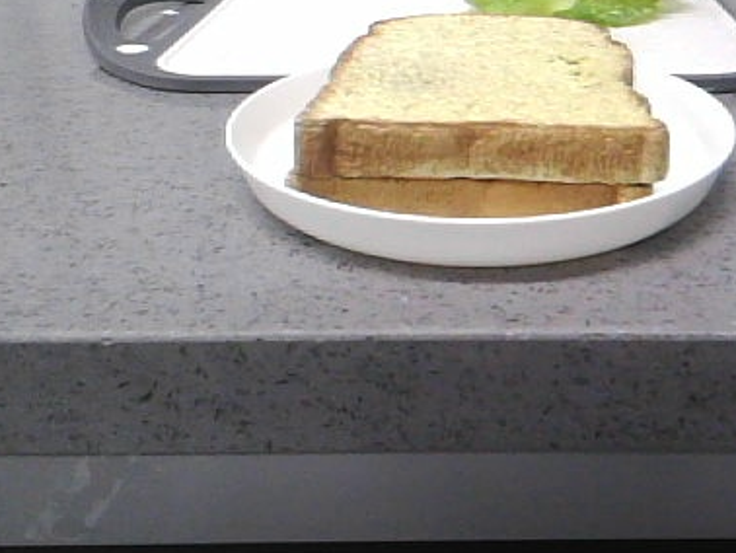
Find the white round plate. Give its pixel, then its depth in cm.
(267, 125), 37.8 cm
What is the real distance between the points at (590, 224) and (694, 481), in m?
0.094
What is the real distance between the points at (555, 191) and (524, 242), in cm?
2.8
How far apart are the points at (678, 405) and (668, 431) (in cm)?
0.9
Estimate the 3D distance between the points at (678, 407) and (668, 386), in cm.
0.8
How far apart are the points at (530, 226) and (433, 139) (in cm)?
4.3
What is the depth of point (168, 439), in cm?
27.2
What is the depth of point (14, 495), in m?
0.302
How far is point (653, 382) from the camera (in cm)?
26.4
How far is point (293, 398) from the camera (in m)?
0.266
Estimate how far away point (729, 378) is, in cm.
26.4
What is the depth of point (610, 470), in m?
0.302
